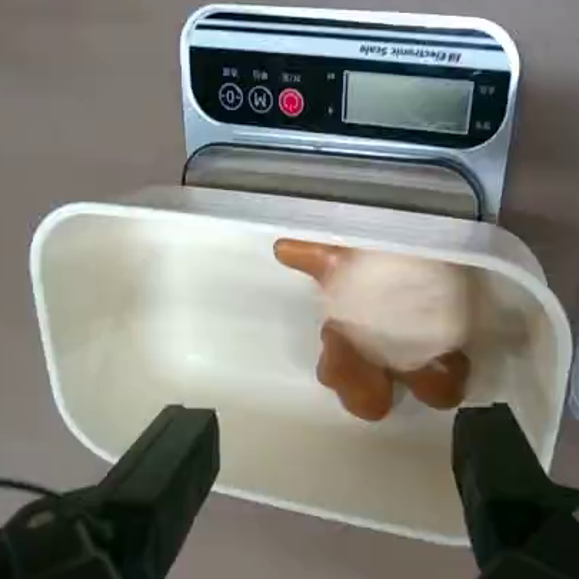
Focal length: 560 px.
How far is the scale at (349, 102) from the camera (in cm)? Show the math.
Actual size ≈ 14.7 cm
Opposite edges: (181, 83), (512, 123)
Size in the image = √((512 − 181)² + (123 − 83)²) = 333 px
Depth = focal length × actual size ÷ size in the image = 560 × 14.7 ÷ 333 = 24.7 cm
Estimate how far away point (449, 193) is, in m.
0.235
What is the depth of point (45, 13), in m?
0.271
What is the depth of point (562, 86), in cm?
23.2
